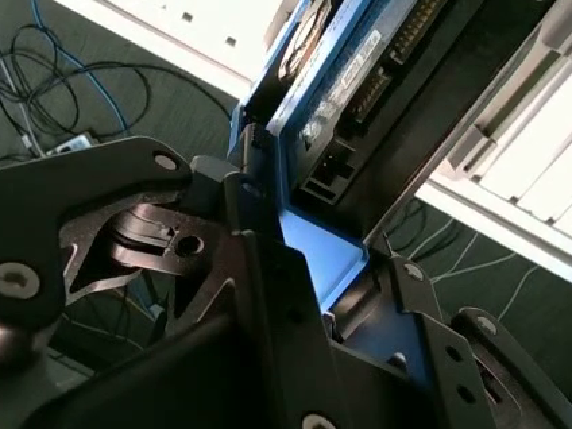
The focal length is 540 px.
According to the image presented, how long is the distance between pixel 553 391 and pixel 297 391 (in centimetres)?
6.9

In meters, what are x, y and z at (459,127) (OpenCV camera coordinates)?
(0.040, -0.020, 0.128)

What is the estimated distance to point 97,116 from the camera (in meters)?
1.337

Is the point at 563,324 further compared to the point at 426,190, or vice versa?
the point at 563,324

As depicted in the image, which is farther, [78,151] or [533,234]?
[533,234]

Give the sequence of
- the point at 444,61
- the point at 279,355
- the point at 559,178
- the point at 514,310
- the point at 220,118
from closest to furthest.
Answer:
the point at 279,355 < the point at 444,61 < the point at 559,178 < the point at 220,118 < the point at 514,310

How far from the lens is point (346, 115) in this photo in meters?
0.130

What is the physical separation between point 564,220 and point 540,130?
0.300 feet

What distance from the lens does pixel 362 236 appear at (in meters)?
0.141

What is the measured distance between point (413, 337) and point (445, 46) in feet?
0.209

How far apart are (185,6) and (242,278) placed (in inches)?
14.81

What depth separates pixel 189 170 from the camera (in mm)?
115

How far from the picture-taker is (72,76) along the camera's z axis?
4.230 feet

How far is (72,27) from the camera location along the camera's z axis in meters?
1.234

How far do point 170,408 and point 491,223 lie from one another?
471 mm

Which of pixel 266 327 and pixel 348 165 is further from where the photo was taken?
pixel 348 165

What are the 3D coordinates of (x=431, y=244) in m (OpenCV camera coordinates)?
(0.388, 0.082, 1.481)

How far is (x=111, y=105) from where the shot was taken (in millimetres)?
1323

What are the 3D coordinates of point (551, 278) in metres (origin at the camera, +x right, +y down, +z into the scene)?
(0.719, 0.175, 1.516)

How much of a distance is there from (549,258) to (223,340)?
493 millimetres

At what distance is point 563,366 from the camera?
1.677 m

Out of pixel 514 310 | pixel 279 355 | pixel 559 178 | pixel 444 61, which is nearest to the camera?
pixel 279 355

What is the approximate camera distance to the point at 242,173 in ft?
0.411
